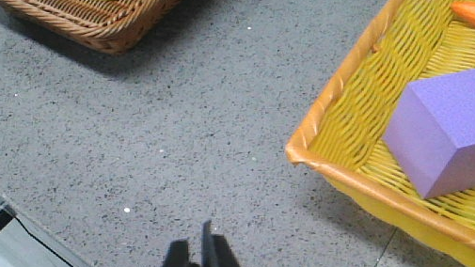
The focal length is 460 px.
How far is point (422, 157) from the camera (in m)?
0.32
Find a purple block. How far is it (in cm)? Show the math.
Pixel: (439, 135)
Opposite edges: (432, 78), (455, 190)
Apparent size = √((455 - 432)² + (190 - 78)²) = 114 px
Actual size ≈ 8.0 cm
Depth = focal length · actual size / apparent size = 460 · 8.0 / 114 = 32.3 cm
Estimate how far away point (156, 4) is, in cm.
43.6
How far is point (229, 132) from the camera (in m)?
0.41
